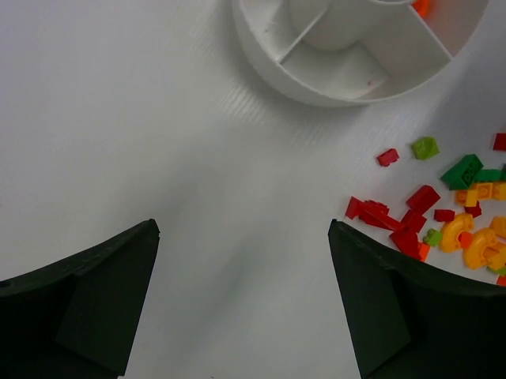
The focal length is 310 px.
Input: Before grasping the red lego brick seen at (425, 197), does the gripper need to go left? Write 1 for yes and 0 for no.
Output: 0
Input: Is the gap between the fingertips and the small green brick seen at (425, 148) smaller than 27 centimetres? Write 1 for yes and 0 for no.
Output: 1
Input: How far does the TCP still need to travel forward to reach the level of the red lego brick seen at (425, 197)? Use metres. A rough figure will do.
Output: 0.09 metres forward.
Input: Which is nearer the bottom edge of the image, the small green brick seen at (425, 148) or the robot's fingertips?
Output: The robot's fingertips.
